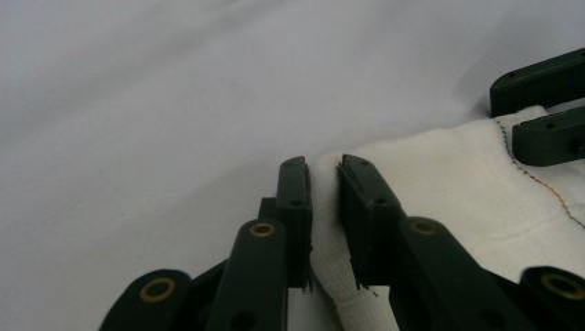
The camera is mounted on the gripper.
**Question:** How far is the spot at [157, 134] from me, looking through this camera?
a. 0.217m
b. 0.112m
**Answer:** b

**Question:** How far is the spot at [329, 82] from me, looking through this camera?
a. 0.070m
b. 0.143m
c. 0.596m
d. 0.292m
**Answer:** b

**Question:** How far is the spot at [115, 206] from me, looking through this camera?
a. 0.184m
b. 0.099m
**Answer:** b

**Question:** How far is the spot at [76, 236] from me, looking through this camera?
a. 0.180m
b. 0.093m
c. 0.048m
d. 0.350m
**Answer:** b

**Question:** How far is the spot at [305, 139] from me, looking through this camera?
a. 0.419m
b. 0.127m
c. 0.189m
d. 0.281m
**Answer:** b

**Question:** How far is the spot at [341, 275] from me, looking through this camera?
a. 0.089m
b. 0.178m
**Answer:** a

